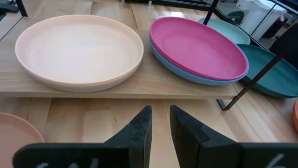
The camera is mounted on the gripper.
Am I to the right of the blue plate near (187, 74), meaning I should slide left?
No.
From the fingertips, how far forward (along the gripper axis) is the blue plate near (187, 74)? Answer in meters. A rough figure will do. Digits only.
0.13
